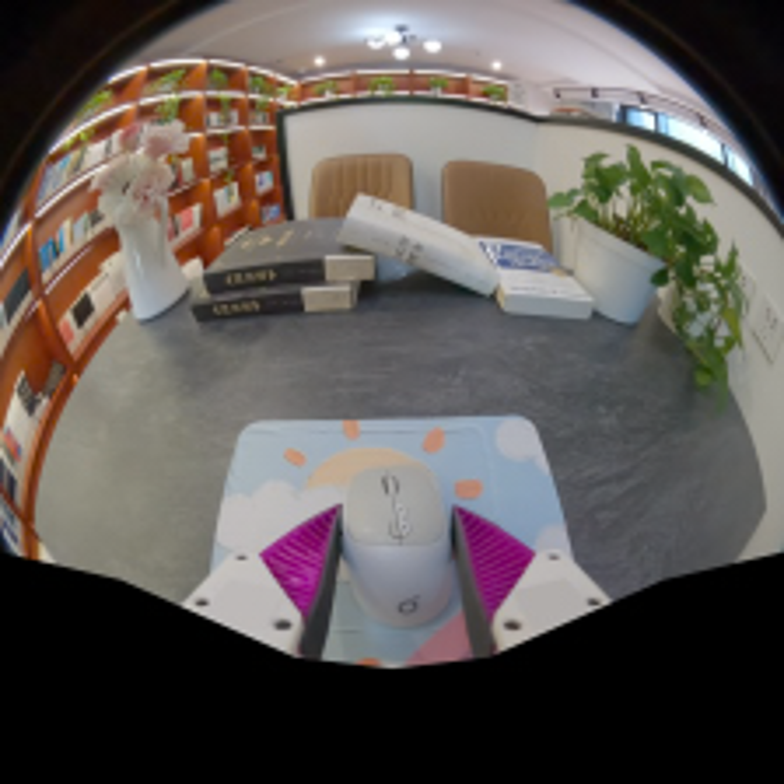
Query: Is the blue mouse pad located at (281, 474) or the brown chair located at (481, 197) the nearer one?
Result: The blue mouse pad
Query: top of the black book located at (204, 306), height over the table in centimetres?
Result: Around 3.3 cm
